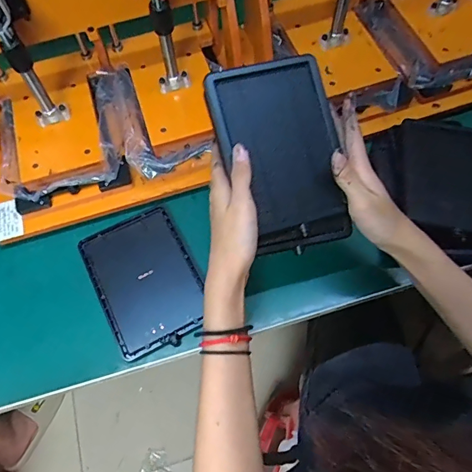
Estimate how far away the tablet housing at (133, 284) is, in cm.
50.3
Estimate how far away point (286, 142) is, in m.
0.402
